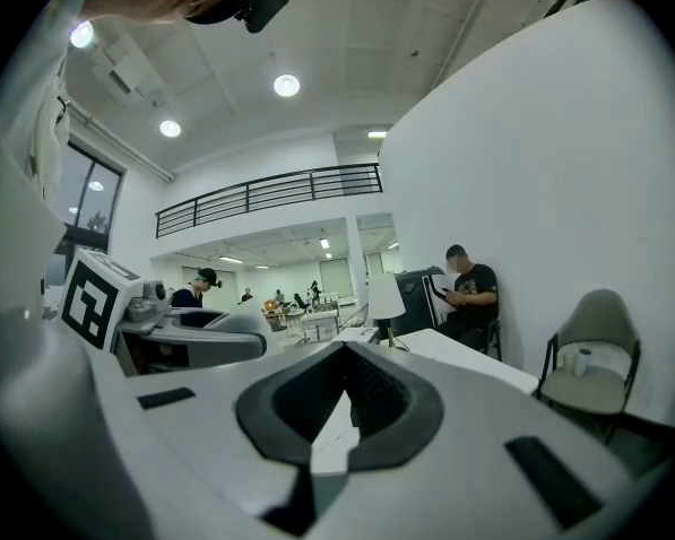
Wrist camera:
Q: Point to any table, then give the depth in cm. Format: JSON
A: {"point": [451, 355], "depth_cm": 58}
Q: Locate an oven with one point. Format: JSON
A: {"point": null}
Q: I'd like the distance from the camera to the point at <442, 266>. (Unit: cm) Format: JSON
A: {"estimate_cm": 193}
